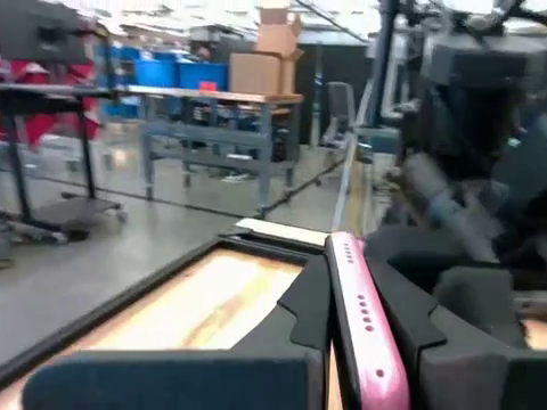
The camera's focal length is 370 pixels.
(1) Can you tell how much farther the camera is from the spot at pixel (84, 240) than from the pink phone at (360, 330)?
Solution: 3.04 m
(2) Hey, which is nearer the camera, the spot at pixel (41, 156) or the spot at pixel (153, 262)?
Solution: the spot at pixel (153, 262)
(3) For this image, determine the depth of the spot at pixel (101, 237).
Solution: 3.20 m
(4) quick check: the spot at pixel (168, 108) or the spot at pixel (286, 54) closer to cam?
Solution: the spot at pixel (286, 54)
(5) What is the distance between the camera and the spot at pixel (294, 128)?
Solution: 3.74 m
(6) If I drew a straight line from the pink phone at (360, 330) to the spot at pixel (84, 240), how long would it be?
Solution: 3.41 m
